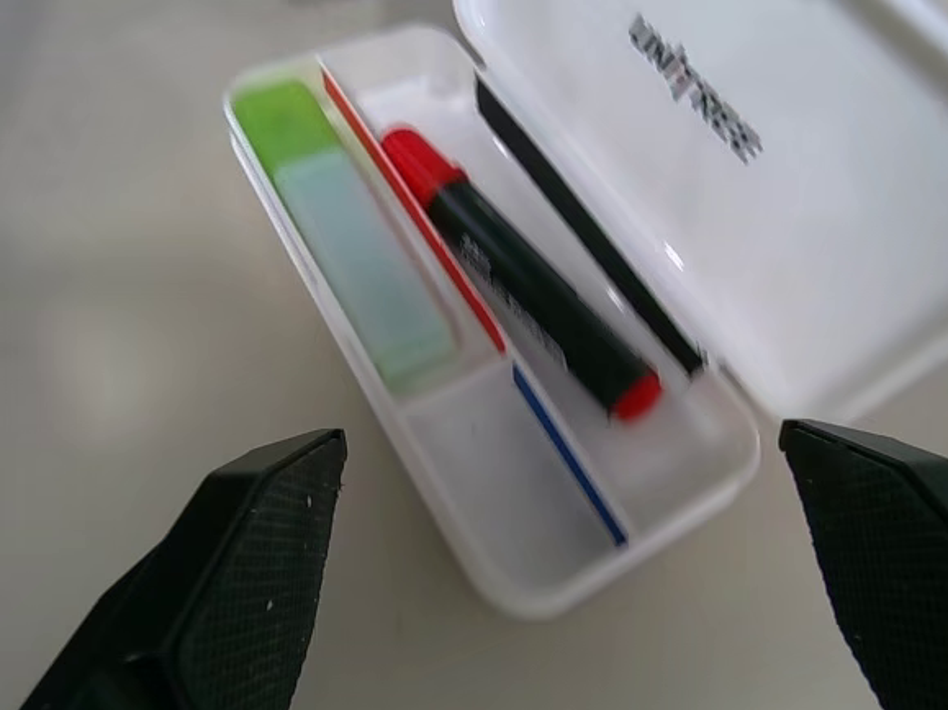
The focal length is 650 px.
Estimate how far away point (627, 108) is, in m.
0.19
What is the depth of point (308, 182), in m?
0.20
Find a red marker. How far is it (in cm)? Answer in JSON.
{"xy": [482, 238], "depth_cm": 19.5}
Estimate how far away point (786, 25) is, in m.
0.15
